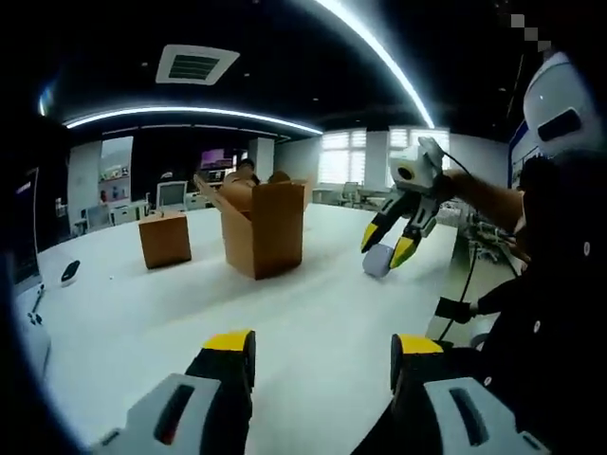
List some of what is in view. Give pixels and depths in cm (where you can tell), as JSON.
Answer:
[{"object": "white table", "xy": [142, 322]}, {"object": "smaller closed brown cardboard box", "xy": [165, 240], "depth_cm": 27.4}, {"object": "tall open brown cardboard box", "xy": [266, 227], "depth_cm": 25.6}]

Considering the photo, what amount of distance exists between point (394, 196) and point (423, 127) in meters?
4.789

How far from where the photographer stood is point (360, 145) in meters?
4.687

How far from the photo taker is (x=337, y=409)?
0.097 meters

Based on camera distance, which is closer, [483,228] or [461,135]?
[483,228]

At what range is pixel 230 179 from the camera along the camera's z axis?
0.323 meters

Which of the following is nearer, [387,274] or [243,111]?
[387,274]

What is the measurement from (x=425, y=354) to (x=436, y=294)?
7.85 inches

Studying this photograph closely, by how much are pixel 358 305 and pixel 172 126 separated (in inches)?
218.08

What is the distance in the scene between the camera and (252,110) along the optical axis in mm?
3496

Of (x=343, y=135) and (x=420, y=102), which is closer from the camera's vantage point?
(x=420, y=102)

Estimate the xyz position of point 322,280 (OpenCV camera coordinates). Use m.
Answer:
(0.006, 0.052, 0.280)

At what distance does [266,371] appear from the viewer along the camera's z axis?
127mm

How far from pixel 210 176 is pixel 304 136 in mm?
3662

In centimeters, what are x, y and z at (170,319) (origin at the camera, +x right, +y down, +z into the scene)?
(-15.9, 8.2, 16.0)

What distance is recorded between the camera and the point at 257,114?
3635mm

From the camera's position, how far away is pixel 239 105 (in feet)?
10.342

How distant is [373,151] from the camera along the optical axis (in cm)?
452.1
